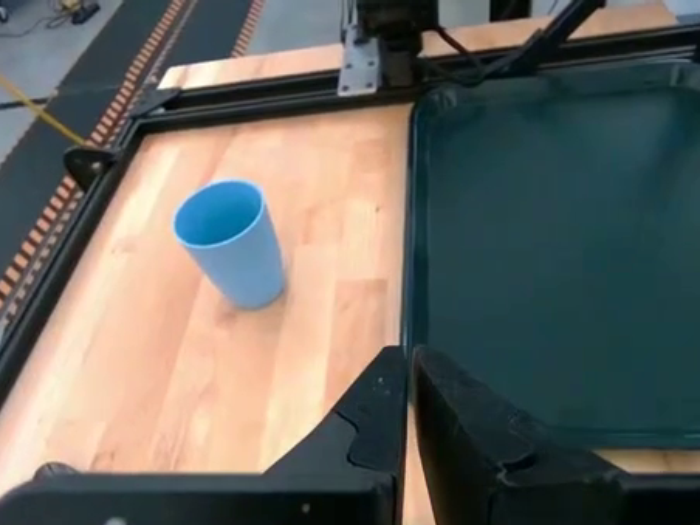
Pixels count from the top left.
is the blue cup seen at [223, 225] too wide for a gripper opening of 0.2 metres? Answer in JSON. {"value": false}
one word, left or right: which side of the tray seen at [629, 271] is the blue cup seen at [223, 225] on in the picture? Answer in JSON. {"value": "left"}
